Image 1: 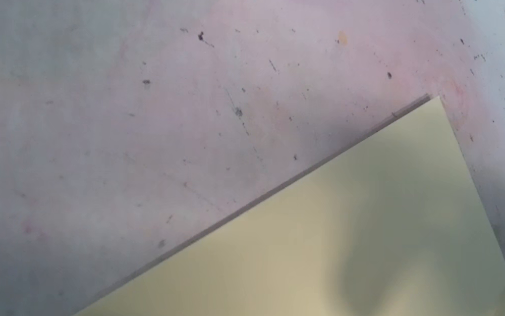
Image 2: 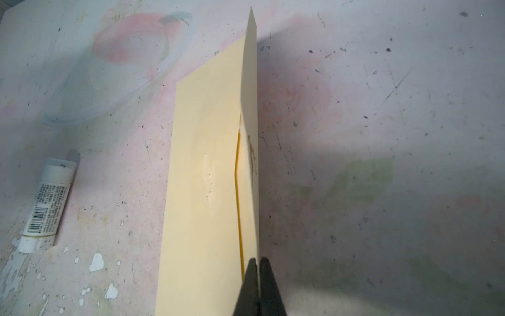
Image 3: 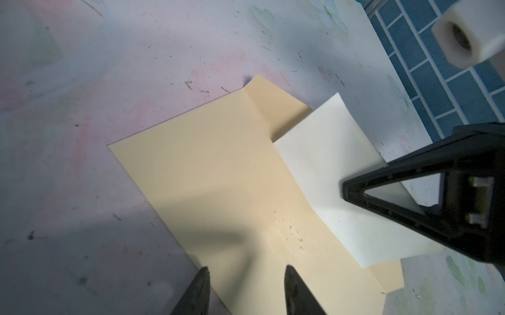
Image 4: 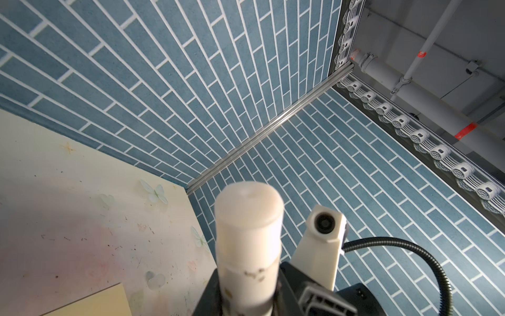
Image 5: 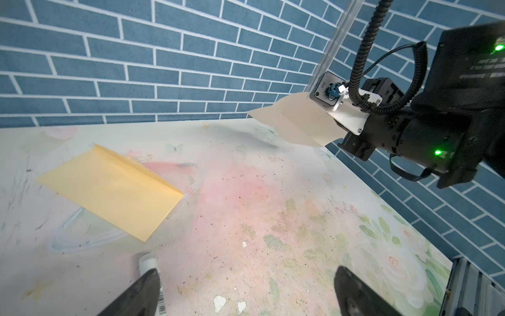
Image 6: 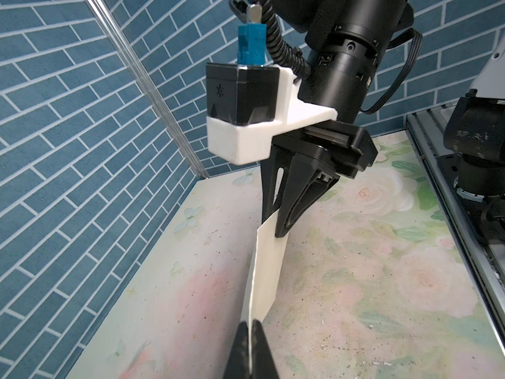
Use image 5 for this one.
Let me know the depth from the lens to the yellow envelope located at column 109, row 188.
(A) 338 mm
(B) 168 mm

(A)

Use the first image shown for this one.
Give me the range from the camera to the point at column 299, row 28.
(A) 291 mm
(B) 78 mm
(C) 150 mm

(C)

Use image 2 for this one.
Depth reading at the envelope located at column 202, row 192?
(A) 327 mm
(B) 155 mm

(B)

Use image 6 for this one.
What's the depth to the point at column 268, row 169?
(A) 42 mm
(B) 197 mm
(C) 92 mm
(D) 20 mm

(B)

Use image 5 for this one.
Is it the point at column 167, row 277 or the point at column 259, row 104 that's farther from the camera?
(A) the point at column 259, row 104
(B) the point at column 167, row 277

(A)

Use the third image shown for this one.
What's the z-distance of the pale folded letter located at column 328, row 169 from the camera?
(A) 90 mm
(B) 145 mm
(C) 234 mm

(B)

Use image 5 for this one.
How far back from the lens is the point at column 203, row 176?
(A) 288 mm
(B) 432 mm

(B)

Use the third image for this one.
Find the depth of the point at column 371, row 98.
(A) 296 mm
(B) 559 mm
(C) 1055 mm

(A)

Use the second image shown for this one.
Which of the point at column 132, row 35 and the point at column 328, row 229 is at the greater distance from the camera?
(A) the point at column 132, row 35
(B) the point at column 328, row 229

(A)

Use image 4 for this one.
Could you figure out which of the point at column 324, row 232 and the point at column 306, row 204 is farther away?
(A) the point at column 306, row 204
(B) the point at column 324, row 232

(A)

